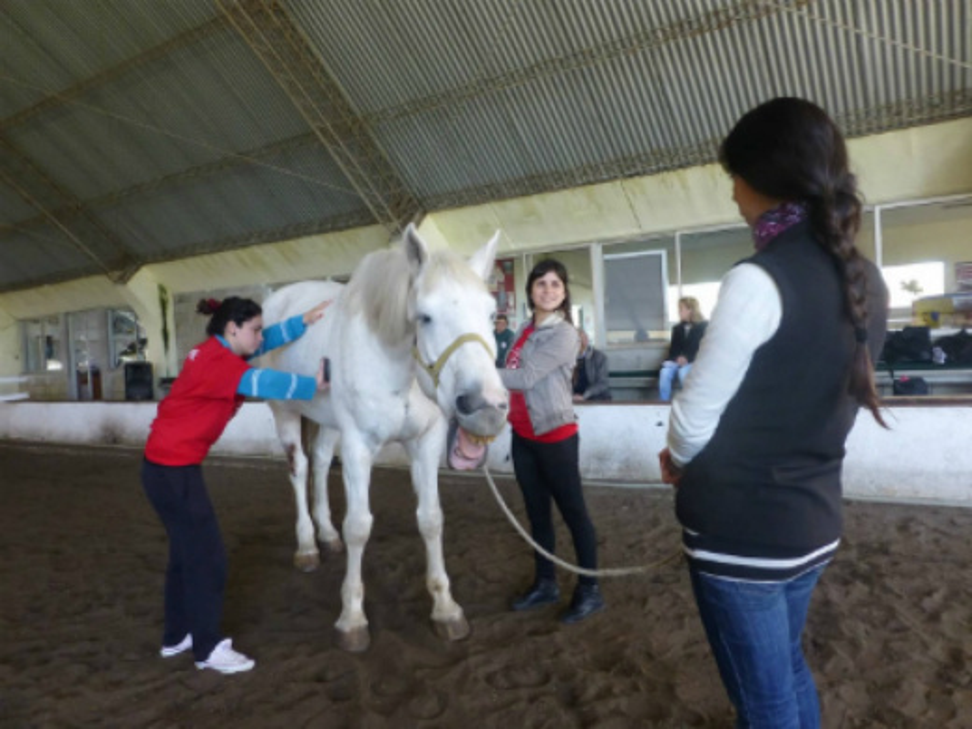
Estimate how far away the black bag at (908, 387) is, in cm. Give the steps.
Edge pixels: (892, 386), (928, 385)
Physical size ~ 36.1 cm
Size in the image = sqrt((928 - 892)**2 + (386 - 385)**2) = 36 px
Focal length ~ 580 px
Distance from the camera = focal length * physical size / size in the image = 580 * 36.1 / 36 = 581.6 cm
